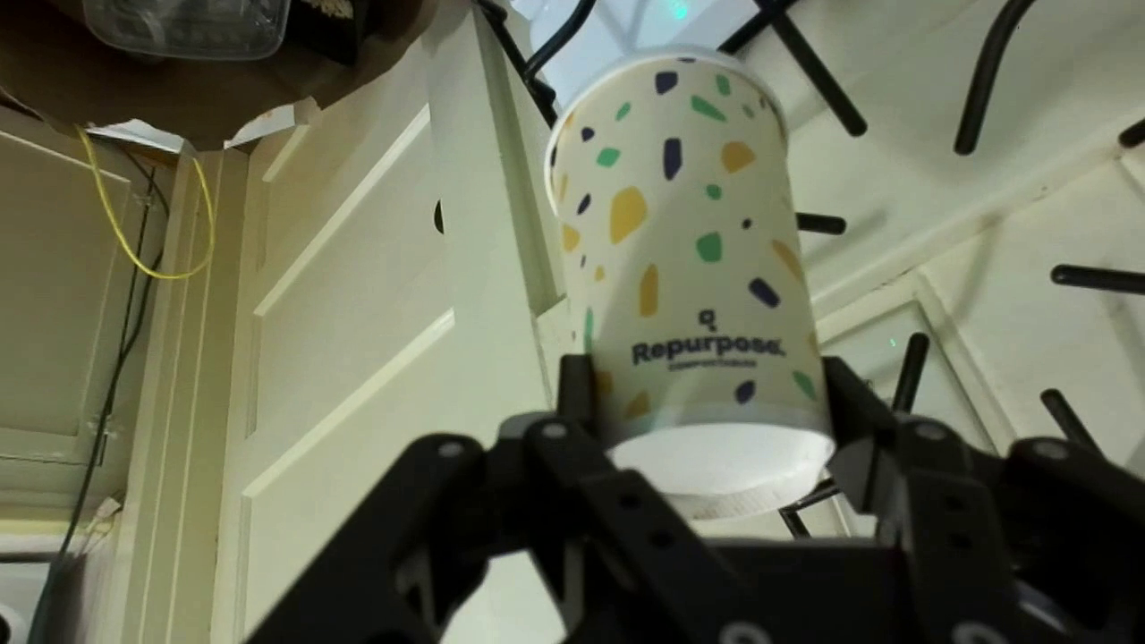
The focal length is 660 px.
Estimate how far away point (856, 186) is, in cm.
32.7
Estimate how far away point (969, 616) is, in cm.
7.2
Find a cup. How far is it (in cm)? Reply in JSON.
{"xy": [665, 155], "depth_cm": 16.7}
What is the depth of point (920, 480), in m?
0.10
